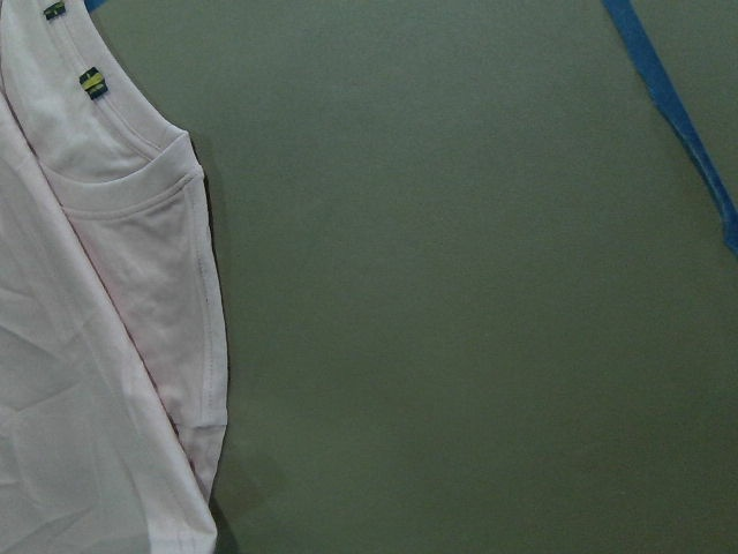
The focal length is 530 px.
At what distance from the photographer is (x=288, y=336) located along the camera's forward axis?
0.27 m

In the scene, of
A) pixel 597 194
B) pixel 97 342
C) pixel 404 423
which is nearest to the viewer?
pixel 597 194

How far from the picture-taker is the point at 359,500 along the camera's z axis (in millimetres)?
266

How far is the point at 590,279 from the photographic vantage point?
239 millimetres

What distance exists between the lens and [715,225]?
0.745 ft

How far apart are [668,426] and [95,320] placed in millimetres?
290

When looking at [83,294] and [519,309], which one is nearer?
[519,309]

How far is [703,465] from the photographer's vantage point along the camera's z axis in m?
0.23

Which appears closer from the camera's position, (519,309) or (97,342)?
(519,309)

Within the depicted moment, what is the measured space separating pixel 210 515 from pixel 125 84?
0.23 m

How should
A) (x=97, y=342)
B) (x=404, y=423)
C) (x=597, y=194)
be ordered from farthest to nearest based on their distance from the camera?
(x=97, y=342), (x=404, y=423), (x=597, y=194)

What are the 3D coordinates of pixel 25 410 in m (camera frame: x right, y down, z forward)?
(-0.201, 0.079, 0.309)

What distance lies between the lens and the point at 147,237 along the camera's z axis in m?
0.29

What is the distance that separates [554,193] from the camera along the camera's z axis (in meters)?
0.24

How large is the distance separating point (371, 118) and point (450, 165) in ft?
0.15

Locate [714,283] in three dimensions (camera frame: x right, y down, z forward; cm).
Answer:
(14.7, 0.3, 22.8)

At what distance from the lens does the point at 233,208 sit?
0.28 m

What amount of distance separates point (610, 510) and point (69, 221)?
31.5 cm

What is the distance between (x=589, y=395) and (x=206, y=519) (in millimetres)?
202

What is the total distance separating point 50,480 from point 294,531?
5.91 inches

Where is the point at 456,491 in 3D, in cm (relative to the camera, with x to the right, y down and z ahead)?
(4.1, 10.3, 25.5)

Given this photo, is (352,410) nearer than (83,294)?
Yes

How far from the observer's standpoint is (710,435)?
0.23m
